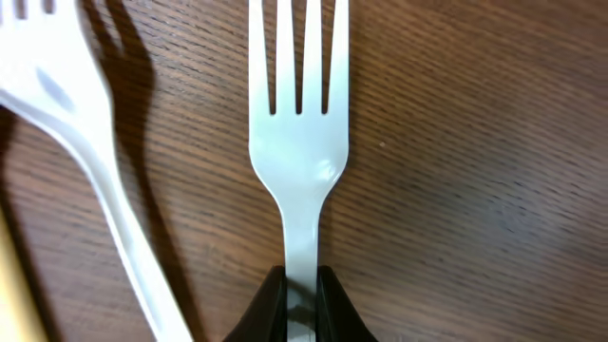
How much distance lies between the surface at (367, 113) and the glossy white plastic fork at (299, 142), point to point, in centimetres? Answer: About 2.3 centimetres, straight-line.
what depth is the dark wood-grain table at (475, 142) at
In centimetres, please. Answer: About 10.2 centimetres from the camera.
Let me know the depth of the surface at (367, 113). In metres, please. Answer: Depth: 0.097 metres.
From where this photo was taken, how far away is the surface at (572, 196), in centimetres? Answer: Around 10.8 centimetres.
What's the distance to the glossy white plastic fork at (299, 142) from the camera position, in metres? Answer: The depth is 0.094 metres.
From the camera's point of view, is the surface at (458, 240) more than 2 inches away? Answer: Yes
